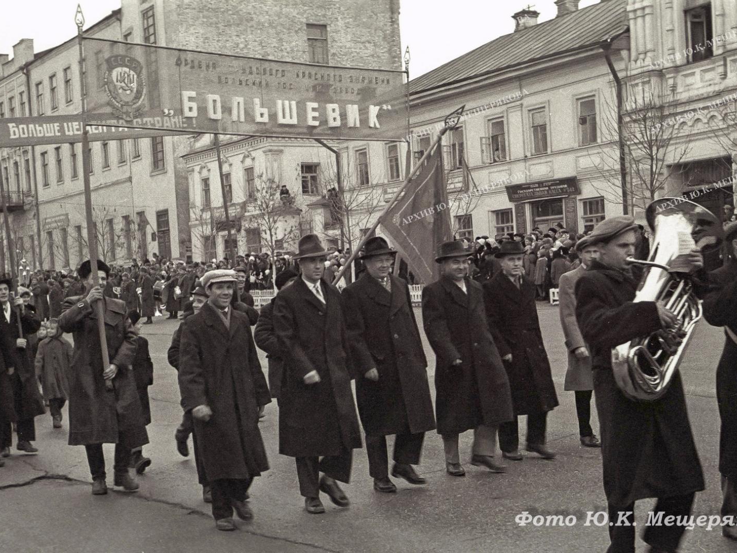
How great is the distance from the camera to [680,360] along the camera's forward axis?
4.48 meters

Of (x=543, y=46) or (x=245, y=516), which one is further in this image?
(x=543, y=46)

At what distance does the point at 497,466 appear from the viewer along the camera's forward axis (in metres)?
7.54

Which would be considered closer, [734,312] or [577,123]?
[734,312]

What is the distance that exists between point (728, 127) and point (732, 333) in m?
21.8

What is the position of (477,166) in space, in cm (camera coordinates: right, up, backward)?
(394, 395, -3638)

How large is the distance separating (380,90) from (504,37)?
3054 cm

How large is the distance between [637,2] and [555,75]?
155 inches

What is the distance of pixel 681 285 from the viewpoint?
4.46m

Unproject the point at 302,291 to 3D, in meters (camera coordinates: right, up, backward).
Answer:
(-0.45, -0.10, -6.88)

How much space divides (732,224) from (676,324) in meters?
1.72

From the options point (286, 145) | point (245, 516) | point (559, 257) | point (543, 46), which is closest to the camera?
point (245, 516)

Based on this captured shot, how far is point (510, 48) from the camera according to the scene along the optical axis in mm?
36624

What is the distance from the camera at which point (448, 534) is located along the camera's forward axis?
19.4 ft

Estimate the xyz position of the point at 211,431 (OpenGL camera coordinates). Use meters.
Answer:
(-1.01, -0.99, -6.48)

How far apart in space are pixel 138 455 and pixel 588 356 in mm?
3732

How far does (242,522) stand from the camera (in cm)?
651

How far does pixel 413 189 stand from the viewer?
29.5 ft

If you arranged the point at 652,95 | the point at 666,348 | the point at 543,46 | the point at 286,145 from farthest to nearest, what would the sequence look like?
1. the point at 286,145
2. the point at 543,46
3. the point at 652,95
4. the point at 666,348

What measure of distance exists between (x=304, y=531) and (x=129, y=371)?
2.33m

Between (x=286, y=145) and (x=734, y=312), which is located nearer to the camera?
(x=734, y=312)

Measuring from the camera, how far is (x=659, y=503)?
459cm

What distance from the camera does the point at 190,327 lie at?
6.69 m
